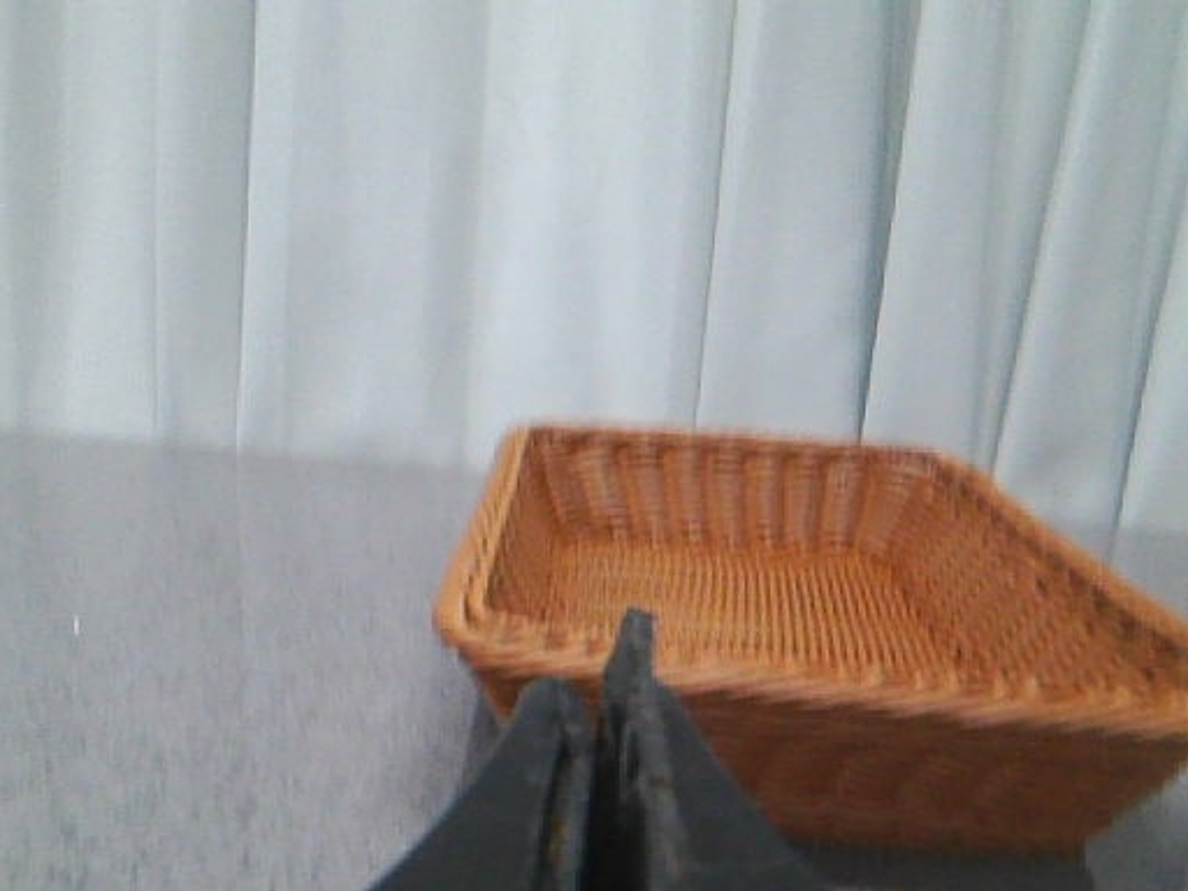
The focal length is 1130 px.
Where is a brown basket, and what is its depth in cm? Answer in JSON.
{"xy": [982, 660], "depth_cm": 46.2}
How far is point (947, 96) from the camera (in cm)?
72.7
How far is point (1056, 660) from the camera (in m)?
0.420
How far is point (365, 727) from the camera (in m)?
0.399
